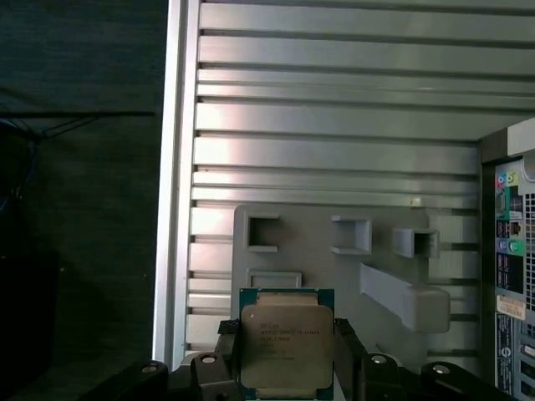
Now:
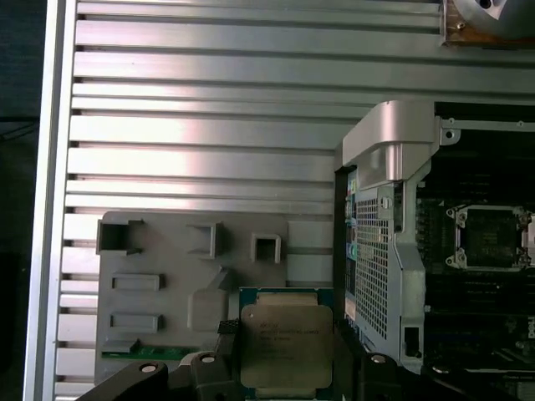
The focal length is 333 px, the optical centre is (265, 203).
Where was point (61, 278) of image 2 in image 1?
[188, 276]
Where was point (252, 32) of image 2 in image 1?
[386, 17]
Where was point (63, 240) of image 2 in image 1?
[190, 235]
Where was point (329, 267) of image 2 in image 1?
[474, 264]
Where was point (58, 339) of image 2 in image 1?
[186, 341]
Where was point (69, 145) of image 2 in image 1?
[195, 135]
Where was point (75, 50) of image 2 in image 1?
[200, 34]
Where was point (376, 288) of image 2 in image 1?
out of view
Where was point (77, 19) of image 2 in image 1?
[201, 2]
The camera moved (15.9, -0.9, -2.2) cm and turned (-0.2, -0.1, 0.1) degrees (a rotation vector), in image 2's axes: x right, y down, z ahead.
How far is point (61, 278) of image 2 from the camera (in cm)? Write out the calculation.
Match in image 1: (188, 276)
Lens distortion: small
Without the rotation = (188, 276) rotated by (0.2, 0.1, -0.1) degrees = (189, 275)
Disparity in x = 189 - 61 = 128 px
Pixels from centre = 189 - 265 = -76 px
Depth = (focal length · move right - pixels from centre · move ahead) / disparity = (333 · 15.9 - (-76) · (-2.2)) / 128 = (5294.7 - 167.2) / 128 = 5127.5 / 128 = 40.1 cm
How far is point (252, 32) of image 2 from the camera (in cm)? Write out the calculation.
Match in image 1: (386, 17)
Lens distortion: small
Without the rotation = (386, 17) rotated by (0.2, 0.1, -0.1) degrees = (387, 15)
Disparity in x = 387 - 252 = 135 px
Pixels from centre = 387 - 265 = 122 px
Depth = (focal length · move right - pixels from centre · move ahead) / disparity = (333 · 15.9 - 122 · (-2.2)) / 135 = (5294.7 - (-268.4)) / 135 = 5563.1 / 135 = 41.2 cm
